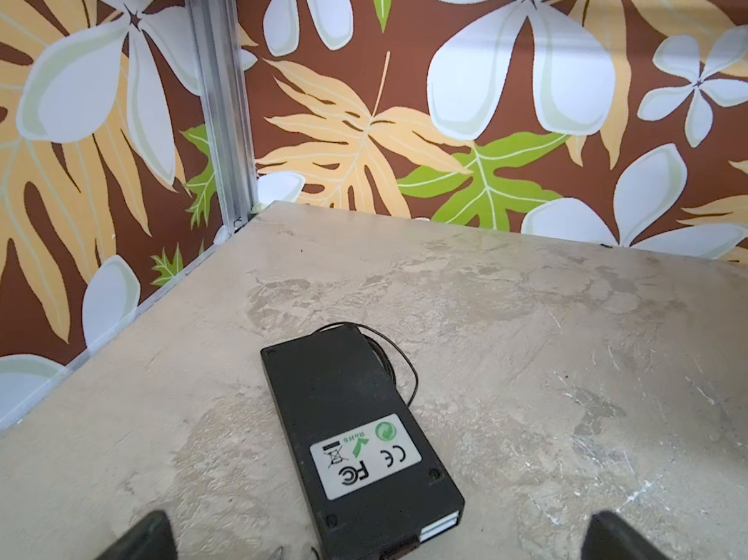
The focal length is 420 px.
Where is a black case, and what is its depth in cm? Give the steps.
Location: (331, 383)
Edges: (331, 328), (401, 555)
Size in the image = sqrt((401 - 331)**2 + (555 - 328)**2) = 238 px
Real size ~ 14.1 cm
Depth = focal length * real size / size in the image = 420 * 14.1 / 238 = 24.9 cm
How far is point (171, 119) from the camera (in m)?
0.430
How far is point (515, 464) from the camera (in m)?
0.241
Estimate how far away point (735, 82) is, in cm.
38.7
